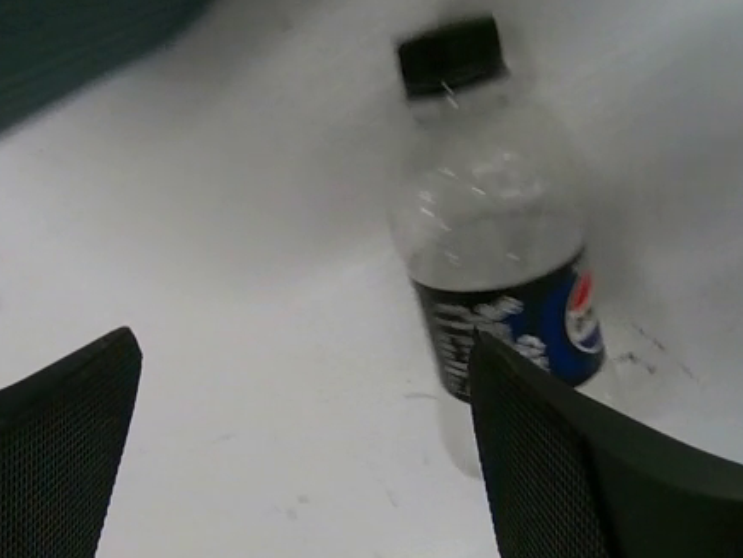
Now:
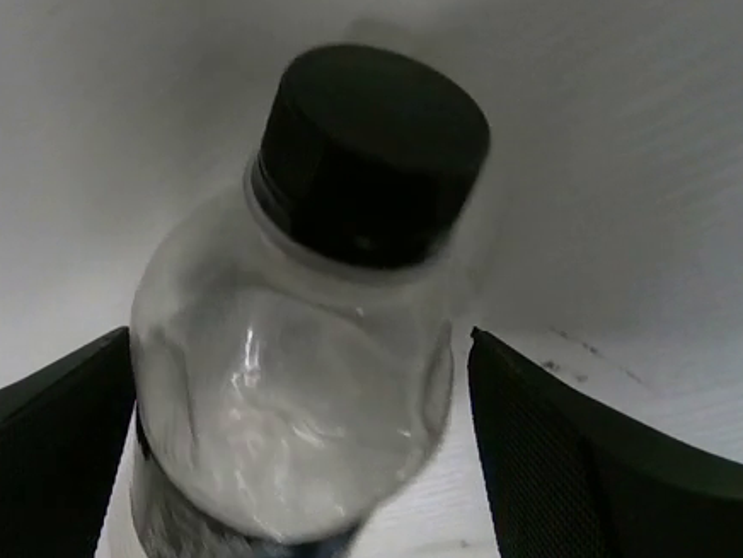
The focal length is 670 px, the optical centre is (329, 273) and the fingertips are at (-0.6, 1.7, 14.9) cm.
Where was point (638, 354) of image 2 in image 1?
[691, 352]
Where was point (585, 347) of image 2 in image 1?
[655, 343]
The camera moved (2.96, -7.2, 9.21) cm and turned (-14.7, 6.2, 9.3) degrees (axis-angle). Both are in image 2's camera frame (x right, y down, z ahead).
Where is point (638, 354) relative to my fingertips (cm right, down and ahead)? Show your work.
In image 1: (691, 352)
Lens distortion: small
With the camera's turn undone = (691, 352) rotated by (14.7, -6.2, -9.3) degrees = (600, 128)
Disparity in y = 128 - 354 = -226 px
Pixels from centre = 128 - 273 = -145 px
Depth = (focal length * move down - pixels from centre * move ahead) / disparity = (670 * (-7.2) - (-145) * 9.21) / (-226) = (-4824 - (-1335.45)) / (-226) = -3488.55 / (-226) = 15.4 cm
Right of the camera = (x - centre x) * depth / focal length = (638 - 329) * 15.4 / 670 = 7.1 cm
Down from the camera = (y - centre y) * depth / focal length = (354 - 273) * 15.4 / 670 = 1.9 cm
From the fingertips = (right, down, depth) - fingertips = (7.1, 1.9, 15.4) - (-0.6, 1.7, 14.9) = (7.7, 0.2, 0.5) cm
If I closed now, would that point be between the fingertips? no
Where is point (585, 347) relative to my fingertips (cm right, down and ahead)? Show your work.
In image 1: (655, 343)
Lens distortion: small
With the camera's turn undone = (655, 343) rotated by (14.7, -6.2, -9.3) degrees = (567, 125)
Disparity in y = 125 - 347 = -222 px
Pixels from centre = 125 - 273 = -148 px
Depth = (focal length * move down - pixels from centre * move ahead) / disparity = (670 * (-7.2) - (-148) * 9.21) / (-222) = (-4824 - (-1363.08)) / (-222) = -3460.92 / (-222) = 15.6 cm
Right of the camera = (x - centre x) * depth / focal length = (585 - 329) * 15.6 / 670 = 6.0 cm
Down from the camera = (y - centre y) * depth / focal length = (347 - 273) * 15.6 / 670 = 1.7 cm
From the fingertips = (right, down, depth) - fingertips = (6.0, 1.7, 15.6) - (-0.6, 1.7, 14.9) = (6.6, 0.0, 0.7) cm
If I closed now, would that point be between the fingertips? no
